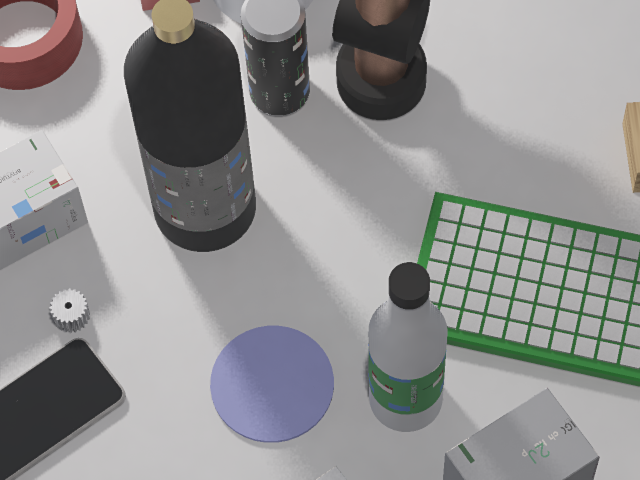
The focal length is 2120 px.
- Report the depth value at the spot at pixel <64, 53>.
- 1.84 meters
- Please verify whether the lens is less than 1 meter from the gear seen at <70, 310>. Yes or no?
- No
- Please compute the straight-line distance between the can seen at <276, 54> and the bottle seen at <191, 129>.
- 0.18 meters
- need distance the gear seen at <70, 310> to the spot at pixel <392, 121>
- 0.33 meters
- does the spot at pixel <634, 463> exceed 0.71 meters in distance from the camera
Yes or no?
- Yes
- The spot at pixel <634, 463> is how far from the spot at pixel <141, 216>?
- 0.46 meters
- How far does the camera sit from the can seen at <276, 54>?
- 1.74 meters
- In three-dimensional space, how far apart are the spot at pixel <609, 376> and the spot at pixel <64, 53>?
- 0.55 meters
